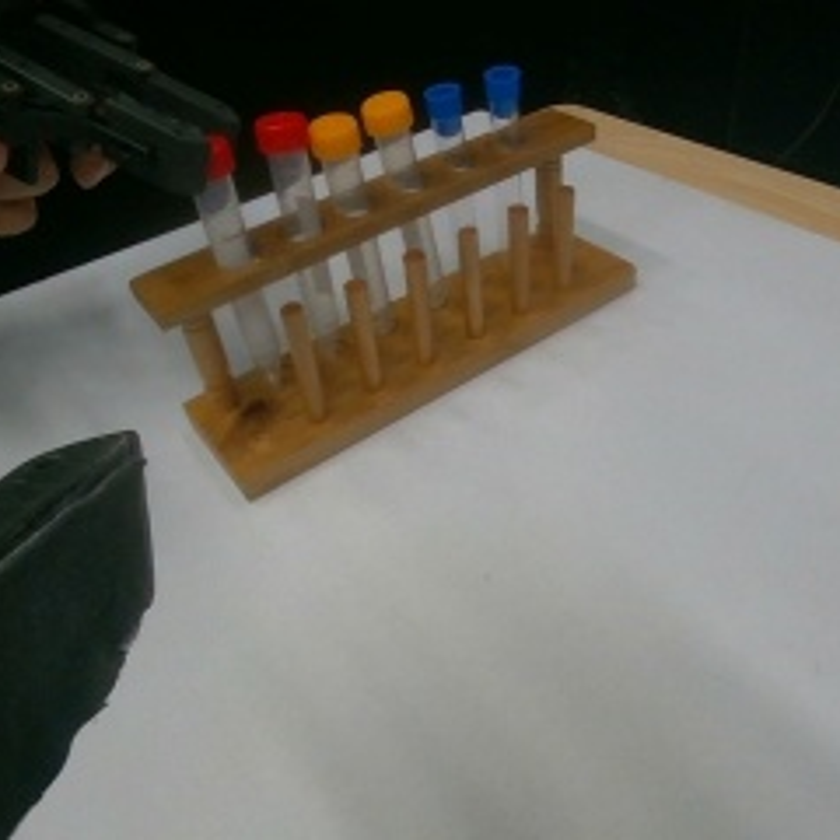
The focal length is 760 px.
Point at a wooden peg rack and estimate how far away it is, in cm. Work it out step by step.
Position in the image: (526, 288)
Edge pixels: (204, 383), (573, 223)
Size in pixels = √((573 - 204)² + (383 - 223)²) = 402 px
True size ≈ 20.1 cm
Distance from the camera = focal length × true size / size in pixels = 760 × 20.1 / 402 = 38.0 cm
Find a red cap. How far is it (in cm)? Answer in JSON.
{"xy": [281, 131], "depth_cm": 30.0}
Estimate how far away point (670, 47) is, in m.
1.469
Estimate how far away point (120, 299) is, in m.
0.473
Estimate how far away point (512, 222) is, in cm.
35.9
